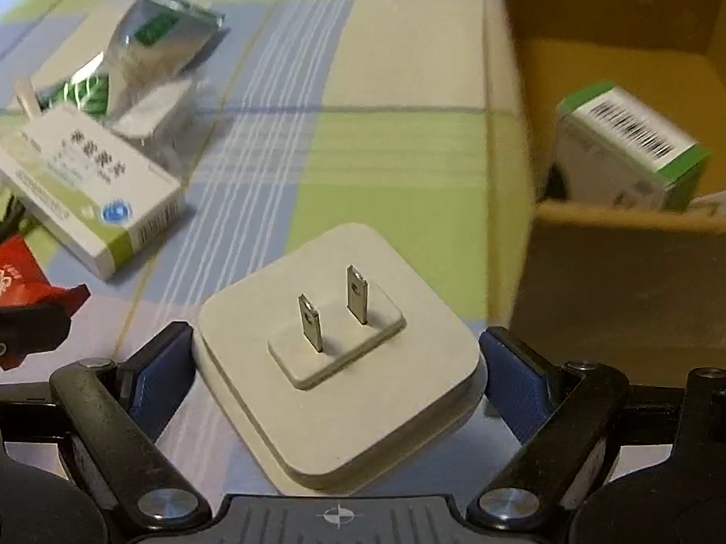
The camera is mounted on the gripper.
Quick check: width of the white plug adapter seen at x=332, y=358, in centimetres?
About 5.1 centimetres.
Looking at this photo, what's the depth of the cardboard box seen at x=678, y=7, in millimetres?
393 millimetres or so.
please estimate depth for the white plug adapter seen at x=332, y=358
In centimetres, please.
About 11.3 centimetres from the camera.
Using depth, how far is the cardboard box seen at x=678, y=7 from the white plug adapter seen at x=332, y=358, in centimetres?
Estimated: 43.3 centimetres.
